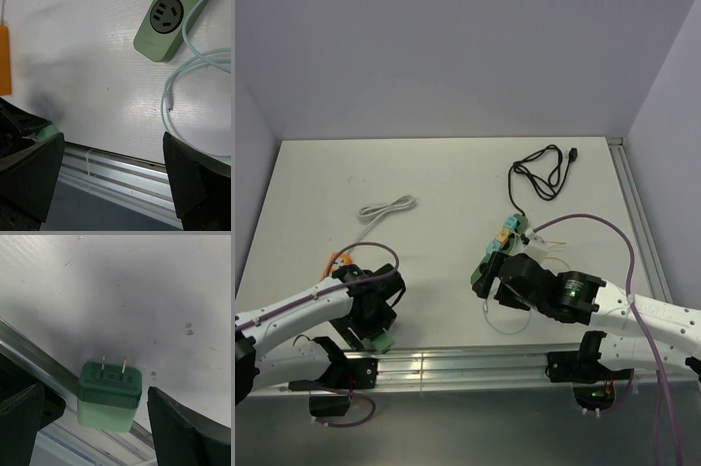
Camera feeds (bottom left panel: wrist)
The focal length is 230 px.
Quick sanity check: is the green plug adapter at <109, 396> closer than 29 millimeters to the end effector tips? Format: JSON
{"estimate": true}
